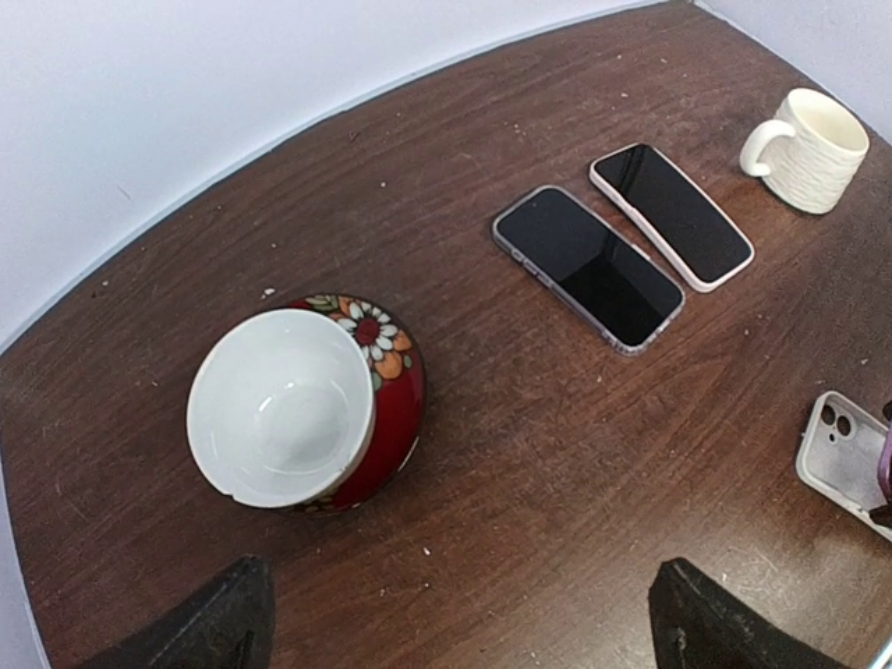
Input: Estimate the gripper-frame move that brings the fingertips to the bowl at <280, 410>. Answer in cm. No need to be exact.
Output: left: 12, down: 7, forward: 18
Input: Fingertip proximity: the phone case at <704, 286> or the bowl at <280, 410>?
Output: bowl
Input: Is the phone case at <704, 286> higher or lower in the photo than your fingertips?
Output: higher
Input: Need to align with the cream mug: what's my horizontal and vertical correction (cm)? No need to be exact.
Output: right: 30, up: 12
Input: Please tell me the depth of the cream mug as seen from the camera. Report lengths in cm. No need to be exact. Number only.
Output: 31
